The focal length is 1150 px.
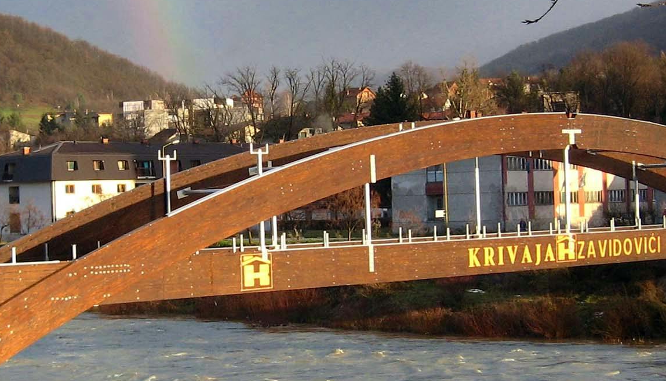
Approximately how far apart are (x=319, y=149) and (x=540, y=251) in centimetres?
921

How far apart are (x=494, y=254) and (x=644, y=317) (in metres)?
12.6

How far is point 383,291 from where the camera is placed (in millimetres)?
40038

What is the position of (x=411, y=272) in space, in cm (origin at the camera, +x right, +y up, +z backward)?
(138, -146, -2068)

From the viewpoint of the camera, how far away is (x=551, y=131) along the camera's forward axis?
76.6 ft

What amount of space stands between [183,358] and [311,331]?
24.6 feet

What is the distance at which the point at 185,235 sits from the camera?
16325mm

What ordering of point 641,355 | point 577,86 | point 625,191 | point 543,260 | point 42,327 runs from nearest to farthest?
point 42,327, point 543,260, point 641,355, point 625,191, point 577,86

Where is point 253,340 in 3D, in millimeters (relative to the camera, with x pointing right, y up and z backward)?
(-2468, -4587, -35163)

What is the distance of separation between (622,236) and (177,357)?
41.3 feet

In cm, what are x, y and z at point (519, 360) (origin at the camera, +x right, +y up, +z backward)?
(463, -428, -2948)

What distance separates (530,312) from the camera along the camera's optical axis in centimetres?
3502

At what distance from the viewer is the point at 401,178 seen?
168ft

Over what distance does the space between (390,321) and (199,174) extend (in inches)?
554

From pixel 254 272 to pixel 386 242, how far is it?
3884 millimetres

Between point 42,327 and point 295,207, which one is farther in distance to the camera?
point 295,207

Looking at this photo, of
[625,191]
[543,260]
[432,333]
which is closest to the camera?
[543,260]

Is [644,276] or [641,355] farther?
[644,276]

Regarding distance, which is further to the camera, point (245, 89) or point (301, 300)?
point (245, 89)

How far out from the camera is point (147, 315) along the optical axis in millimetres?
43678

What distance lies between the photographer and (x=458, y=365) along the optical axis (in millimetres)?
28743

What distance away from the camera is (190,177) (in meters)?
24.6

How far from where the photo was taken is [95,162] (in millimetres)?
62409
